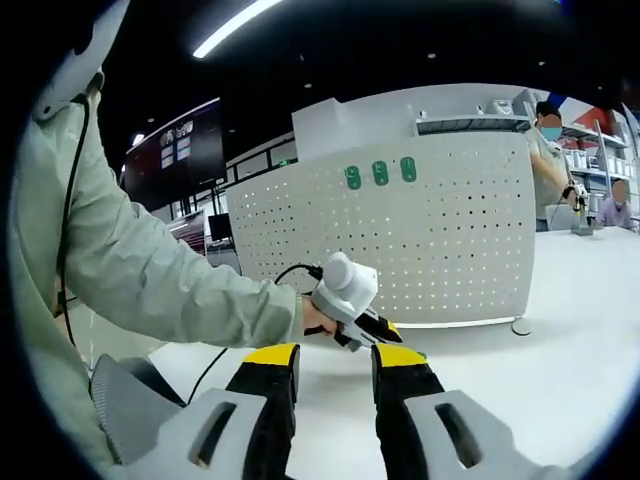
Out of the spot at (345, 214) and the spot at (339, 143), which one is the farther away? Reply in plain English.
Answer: Looks like the spot at (339, 143).
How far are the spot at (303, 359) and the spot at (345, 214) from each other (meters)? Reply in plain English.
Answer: Looks like 0.29 meters.
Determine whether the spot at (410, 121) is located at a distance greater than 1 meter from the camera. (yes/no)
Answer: yes
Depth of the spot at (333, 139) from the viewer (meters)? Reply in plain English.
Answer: It's roughly 2.65 meters from the lens.
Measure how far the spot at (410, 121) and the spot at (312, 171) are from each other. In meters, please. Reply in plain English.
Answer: Just about 2.68 meters.
